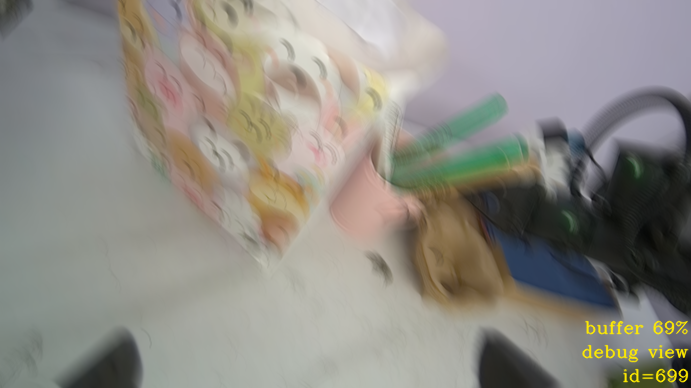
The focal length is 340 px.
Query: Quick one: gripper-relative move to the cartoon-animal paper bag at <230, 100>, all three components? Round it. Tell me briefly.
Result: It needs 2in to the left, 1in up and 7in forward.
